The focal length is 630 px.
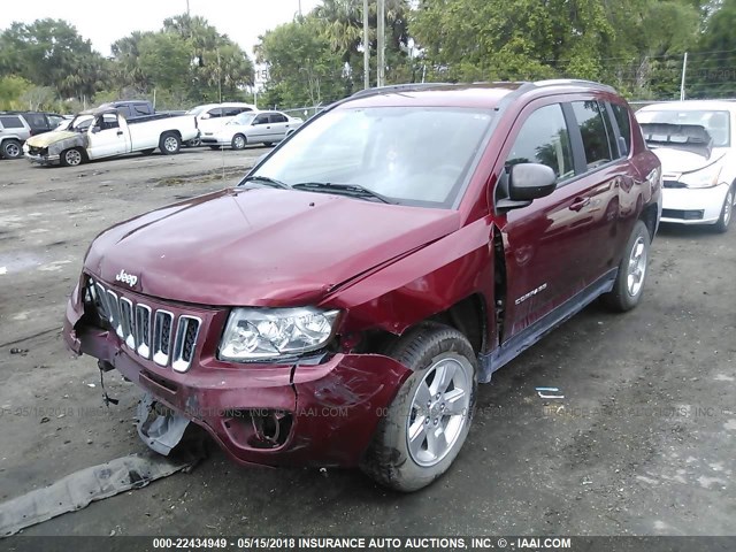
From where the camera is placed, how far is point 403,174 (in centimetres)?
344

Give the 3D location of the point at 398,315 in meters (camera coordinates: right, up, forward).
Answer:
(0.13, -0.17, 2.66)

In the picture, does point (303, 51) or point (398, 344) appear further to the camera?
point (303, 51)

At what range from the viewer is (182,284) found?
2.56 metres

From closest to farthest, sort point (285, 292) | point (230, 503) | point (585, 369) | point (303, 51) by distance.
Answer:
point (285, 292), point (230, 503), point (585, 369), point (303, 51)

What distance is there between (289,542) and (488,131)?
2302mm

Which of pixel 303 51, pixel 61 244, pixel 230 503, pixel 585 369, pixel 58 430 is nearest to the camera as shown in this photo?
pixel 230 503

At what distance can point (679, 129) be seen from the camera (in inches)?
340

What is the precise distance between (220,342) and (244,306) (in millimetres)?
182

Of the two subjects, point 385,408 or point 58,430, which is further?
point 58,430

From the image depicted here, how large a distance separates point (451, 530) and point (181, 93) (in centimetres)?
4297

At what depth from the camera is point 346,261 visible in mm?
2596

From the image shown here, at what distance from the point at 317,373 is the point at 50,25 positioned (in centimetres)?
5795

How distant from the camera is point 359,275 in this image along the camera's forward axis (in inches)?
102

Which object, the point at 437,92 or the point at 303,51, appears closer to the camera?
the point at 437,92

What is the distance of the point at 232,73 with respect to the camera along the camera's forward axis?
1745 inches

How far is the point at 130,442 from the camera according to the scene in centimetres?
343

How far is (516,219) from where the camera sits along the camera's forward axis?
3373mm

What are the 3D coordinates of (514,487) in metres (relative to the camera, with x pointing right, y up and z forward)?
(0.71, -1.02, 3.02)

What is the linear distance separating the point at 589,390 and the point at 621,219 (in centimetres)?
142

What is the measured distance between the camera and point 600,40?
1914 centimetres

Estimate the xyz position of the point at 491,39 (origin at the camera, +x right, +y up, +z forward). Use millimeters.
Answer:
(3698, 7068, 18703)

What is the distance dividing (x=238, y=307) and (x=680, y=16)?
27.1m
